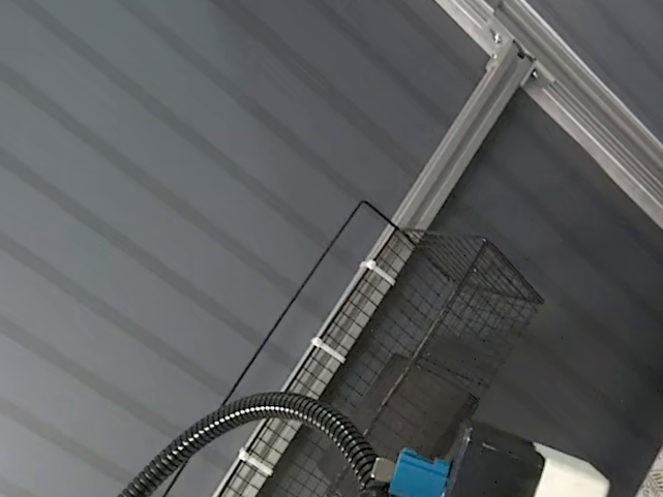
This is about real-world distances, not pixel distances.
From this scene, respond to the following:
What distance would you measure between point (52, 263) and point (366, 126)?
31.8 cm

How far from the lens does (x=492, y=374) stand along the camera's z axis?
73.3 centimetres

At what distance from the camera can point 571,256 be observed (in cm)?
77.1

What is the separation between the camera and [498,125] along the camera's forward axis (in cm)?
76.2

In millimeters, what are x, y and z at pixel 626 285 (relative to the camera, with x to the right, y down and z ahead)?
(348, 41, 784)

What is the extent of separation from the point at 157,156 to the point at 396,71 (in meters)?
0.25

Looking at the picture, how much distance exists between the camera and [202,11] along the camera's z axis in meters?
0.71

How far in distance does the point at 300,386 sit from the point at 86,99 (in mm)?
307

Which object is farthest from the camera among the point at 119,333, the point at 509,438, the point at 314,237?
the point at 314,237

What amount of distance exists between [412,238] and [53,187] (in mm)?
328

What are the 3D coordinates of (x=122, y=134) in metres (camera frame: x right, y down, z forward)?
(-0.183, -0.090, 0.686)

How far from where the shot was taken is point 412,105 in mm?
743

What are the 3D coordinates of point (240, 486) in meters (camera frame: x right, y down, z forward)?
(-0.085, 0.215, 0.660)

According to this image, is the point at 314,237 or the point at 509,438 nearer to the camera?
the point at 509,438

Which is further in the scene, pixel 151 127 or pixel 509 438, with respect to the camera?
pixel 151 127

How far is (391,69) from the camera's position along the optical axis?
0.74m

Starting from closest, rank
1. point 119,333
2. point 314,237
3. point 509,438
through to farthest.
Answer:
point 509,438 → point 119,333 → point 314,237

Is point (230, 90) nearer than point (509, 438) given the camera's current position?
No

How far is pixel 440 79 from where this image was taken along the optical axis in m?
0.75

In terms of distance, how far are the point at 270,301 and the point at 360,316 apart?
0.09 m

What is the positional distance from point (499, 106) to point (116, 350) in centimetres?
44.5

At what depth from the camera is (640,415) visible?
777mm

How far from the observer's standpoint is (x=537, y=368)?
2.474 feet
